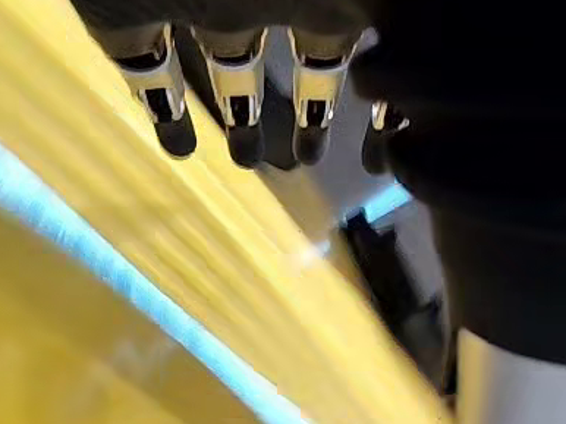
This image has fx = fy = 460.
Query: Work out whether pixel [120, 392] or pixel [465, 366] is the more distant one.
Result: pixel [120, 392]
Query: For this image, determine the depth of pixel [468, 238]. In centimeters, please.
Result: about 6 centimeters
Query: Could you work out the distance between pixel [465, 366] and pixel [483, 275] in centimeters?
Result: about 2 centimeters
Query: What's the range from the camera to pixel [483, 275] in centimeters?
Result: about 7 centimeters
